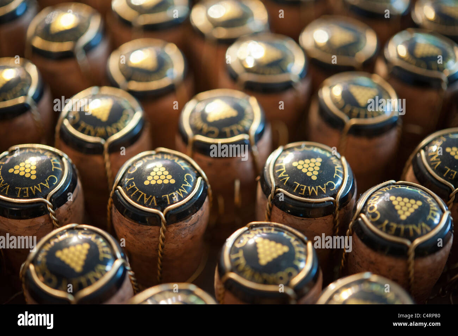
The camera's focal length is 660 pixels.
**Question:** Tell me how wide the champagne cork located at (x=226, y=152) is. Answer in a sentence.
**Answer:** From the image, the width of the champagne cork located at (x=226, y=152) is estimated at 3.2 cm.

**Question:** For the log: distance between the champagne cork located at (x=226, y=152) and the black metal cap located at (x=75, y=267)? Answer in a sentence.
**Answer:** A straight line from the champagne cork located at (x=226, y=152) to the black metal cap located at (x=75, y=267) would be 6.7 cm long.

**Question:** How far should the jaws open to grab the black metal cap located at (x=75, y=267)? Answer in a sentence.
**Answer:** Side to side, the width of the black metal cap located at (x=75, y=267) is about 3.1 cm.

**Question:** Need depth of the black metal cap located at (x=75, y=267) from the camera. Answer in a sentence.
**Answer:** In camera coordinates, the black metal cap located at (x=75, y=267) has a depth of 18.8 cm.

